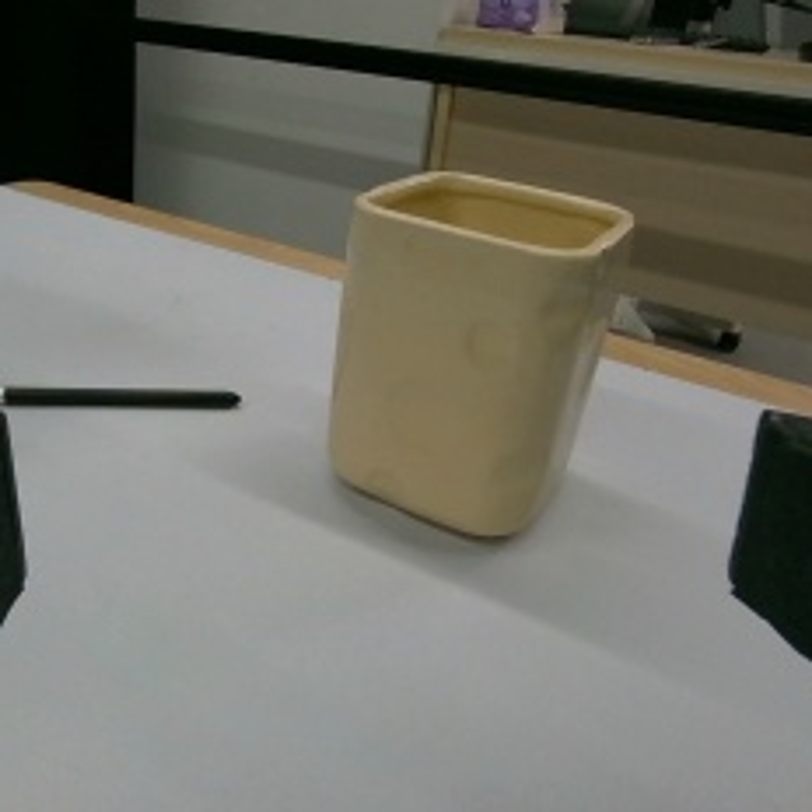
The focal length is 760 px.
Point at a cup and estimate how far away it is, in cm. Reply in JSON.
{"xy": [484, 257], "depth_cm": 22.2}
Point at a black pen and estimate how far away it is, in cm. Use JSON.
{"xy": [204, 400], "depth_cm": 34.0}
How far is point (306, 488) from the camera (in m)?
0.292
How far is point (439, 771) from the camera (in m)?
0.188
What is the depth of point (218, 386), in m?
0.359
